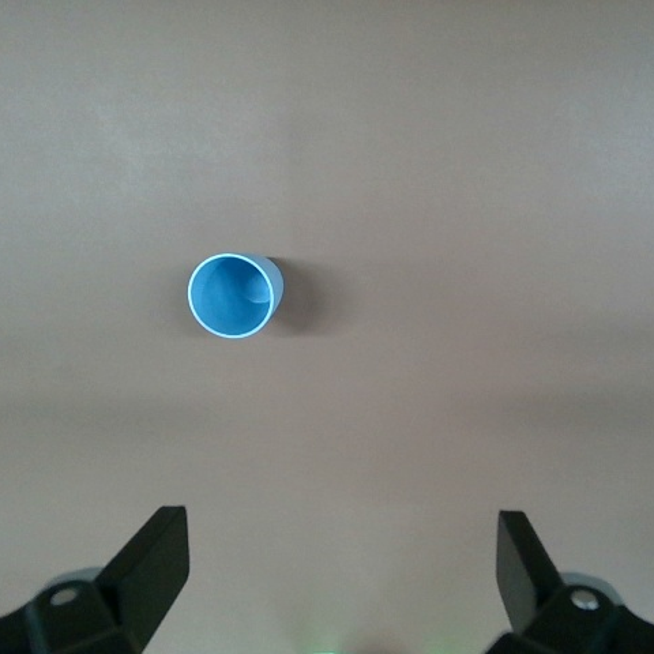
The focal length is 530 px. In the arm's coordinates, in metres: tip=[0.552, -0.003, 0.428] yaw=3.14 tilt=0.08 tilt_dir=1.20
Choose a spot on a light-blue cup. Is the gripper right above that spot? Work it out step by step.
Light-blue cup: at (235, 289)
Going straight down, the gripper lands at: (379, 309)
Gap right in the picture ≈ -0.157 m
Gap up in the picture ≈ 0.025 m
Picture right, in the arm's axes = (cos(yaw), sin(yaw)) = (cos(3.14), sin(3.14)) = (-1.000, 0.002)
Picture up, in the arm's axes = (-sin(yaw), cos(yaw)) = (-0.002, -1.000)
Move = gap right × picture right + gap up × picture up = -0.157 × (-1.000, 0.002) + 0.025 × (-0.002, -1.000) = (0.157, -0.025) m
Goal = tip + move = (0.552, -0.003) + (0.157, -0.025) = (0.709, -0.028) m
Length of the move = √(0.157² + (-0.025)²) = 0.159 m
Lined up (within 0.02 m)? 0.159 ≥ 0.02, so no
